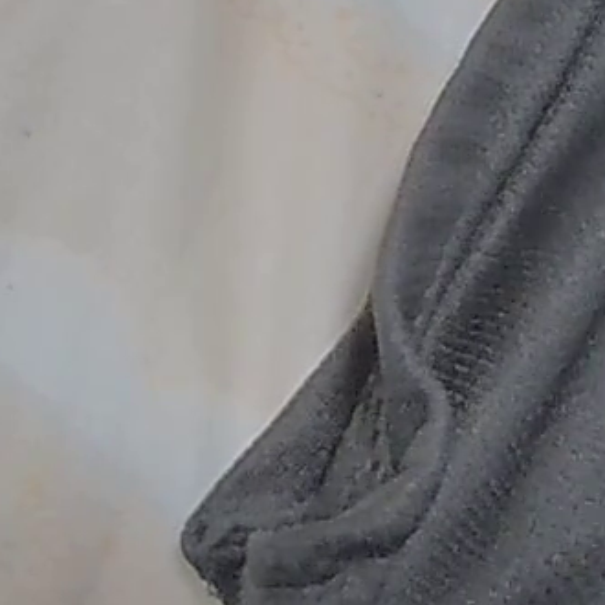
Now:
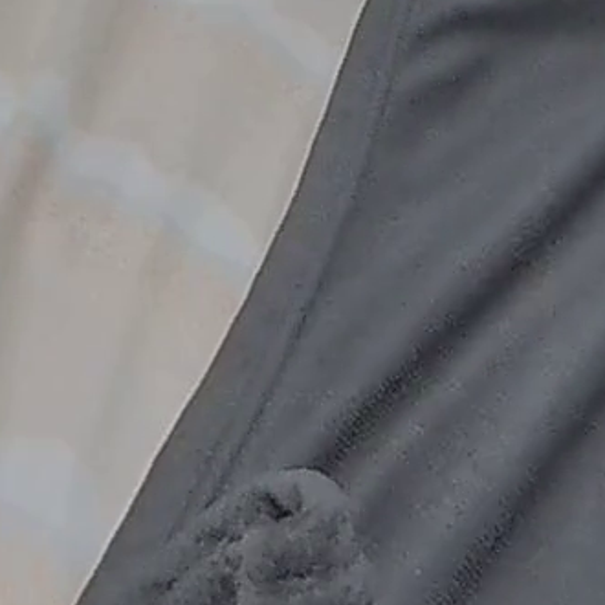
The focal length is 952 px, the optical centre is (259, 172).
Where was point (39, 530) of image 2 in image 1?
out of view
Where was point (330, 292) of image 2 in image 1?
out of view
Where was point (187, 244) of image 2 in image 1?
out of view
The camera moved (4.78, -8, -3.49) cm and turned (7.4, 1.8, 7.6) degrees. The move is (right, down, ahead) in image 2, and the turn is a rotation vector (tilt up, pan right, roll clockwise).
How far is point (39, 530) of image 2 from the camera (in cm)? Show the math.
Match in image 1: out of view, so can't triangulate
Estimated depth ≈ 17.6 cm
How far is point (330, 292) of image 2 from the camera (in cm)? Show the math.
Match in image 1: out of view, so can't triangulate
Estimated depth ≈ 22.2 cm
